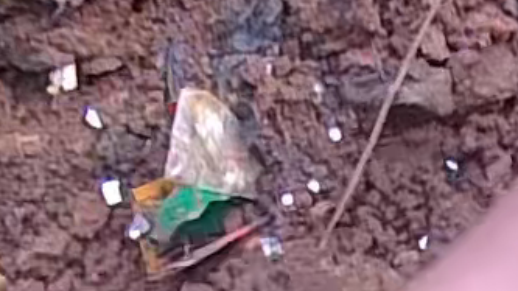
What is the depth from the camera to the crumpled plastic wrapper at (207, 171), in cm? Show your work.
Opposite edges: (189, 86), (189, 268)
Physical size parallel to the image plane ≈ 11.6 cm
Size in the image = 268 - 86 = 182 px
Focal length ≈ 890 px
Depth = focal length * physical size / size in the image = 890 * 11.6 / 182 = 56.7 cm
